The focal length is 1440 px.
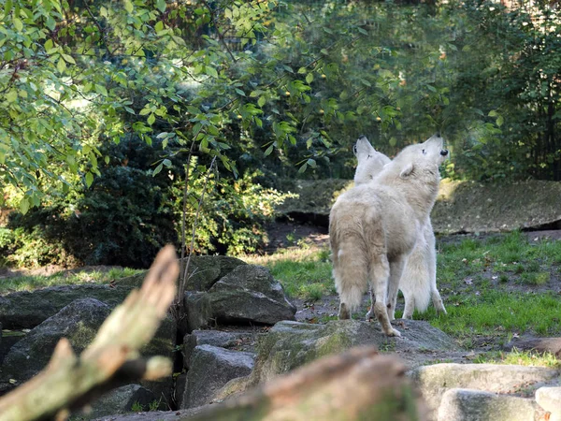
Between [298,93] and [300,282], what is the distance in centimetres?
963

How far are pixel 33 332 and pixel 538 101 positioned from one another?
19.3 metres

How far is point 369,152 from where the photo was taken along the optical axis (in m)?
19.2

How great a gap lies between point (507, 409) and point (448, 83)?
24.4 m

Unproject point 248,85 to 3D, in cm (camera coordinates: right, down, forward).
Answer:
(-37, -143, 1656)

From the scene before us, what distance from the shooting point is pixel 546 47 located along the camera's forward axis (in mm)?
31328

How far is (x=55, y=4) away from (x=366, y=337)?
11.9ft

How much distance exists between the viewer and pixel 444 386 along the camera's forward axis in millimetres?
9227

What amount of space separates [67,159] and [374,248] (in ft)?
9.78

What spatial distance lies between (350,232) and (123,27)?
332 centimetres

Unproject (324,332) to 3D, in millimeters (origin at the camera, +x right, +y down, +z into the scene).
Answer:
(343, 943, 11148)

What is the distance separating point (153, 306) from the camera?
2734mm

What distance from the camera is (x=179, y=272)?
60.0ft

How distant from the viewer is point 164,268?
2707mm

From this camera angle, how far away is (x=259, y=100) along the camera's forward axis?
1406cm

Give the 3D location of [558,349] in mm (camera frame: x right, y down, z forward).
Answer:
(2345, 1170, 12164)

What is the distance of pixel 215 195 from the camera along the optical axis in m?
31.5

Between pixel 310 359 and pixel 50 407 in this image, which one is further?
pixel 310 359

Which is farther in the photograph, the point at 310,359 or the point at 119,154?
the point at 119,154

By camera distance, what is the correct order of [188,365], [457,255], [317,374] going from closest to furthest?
[317,374] < [188,365] < [457,255]

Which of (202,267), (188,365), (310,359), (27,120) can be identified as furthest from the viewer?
(202,267)

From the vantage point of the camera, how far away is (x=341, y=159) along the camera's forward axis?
40844 millimetres
